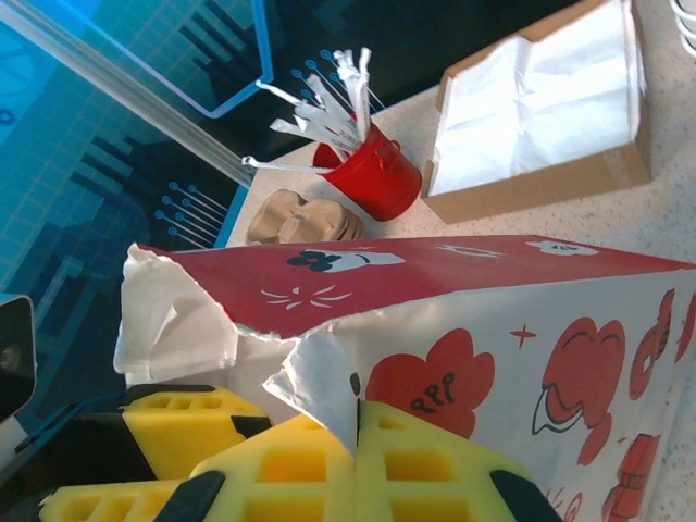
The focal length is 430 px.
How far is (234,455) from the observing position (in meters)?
0.068

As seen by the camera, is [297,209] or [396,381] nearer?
[396,381]

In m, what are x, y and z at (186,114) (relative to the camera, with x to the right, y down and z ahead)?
(-0.351, -0.325, 0.912)

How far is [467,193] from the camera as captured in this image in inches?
17.39

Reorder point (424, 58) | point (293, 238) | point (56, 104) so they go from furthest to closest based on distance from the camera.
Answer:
1. point (56, 104)
2. point (424, 58)
3. point (293, 238)

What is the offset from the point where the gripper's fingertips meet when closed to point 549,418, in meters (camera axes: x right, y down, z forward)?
(0.065, 0.016, 0.047)

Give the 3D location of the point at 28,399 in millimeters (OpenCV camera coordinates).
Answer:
(-123, 51, 161)

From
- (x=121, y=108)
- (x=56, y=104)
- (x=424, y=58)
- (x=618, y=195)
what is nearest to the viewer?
(x=618, y=195)

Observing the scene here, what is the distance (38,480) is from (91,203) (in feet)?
2.561

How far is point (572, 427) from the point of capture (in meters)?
0.152

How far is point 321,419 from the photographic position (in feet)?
0.237

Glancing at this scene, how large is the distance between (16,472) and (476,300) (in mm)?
159

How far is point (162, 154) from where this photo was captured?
90.9 cm

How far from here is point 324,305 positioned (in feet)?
0.322

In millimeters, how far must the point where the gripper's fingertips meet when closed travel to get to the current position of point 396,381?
15

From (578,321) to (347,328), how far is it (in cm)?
8.9

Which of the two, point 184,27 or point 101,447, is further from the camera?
point 184,27

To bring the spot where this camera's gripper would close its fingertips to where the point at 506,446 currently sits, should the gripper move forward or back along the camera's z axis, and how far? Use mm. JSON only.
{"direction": "forward", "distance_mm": 37}

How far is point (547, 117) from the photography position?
0.418 m

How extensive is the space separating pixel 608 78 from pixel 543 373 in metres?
0.384

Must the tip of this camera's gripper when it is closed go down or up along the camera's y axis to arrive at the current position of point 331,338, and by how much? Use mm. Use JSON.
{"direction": "up", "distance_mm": 20}

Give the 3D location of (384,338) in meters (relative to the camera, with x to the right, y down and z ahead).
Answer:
(0.008, 0.017, 0.097)

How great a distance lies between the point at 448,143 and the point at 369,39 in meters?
0.251

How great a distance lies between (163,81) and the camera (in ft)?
2.734

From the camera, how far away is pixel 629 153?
1.126ft

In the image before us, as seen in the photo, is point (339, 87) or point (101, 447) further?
point (339, 87)

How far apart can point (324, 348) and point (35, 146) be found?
0.893 m
